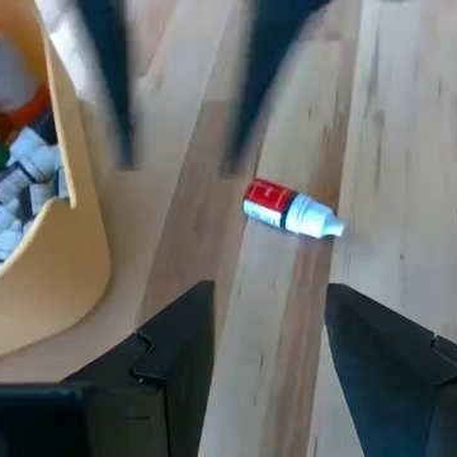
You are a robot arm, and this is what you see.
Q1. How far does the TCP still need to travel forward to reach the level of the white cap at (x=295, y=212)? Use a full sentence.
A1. Projected onto the approach axis, the distance from the fingertips to the white cap at (x=295, y=212) comes to 8.8 centimetres.

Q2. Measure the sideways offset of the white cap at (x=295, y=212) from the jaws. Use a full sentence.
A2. The lateral shift required before the jaws line up with the white cap at (x=295, y=212) is 1.5 centimetres to the right.

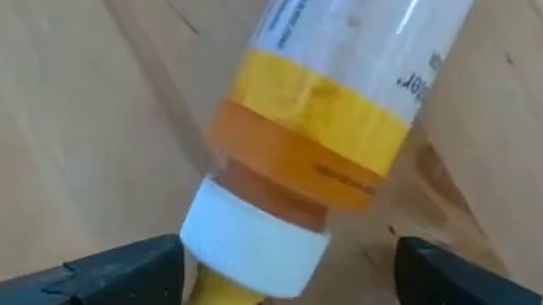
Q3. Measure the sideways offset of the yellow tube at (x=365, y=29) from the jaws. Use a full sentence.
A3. The lateral shift required before the jaws line up with the yellow tube is 0.9 centimetres to the right.

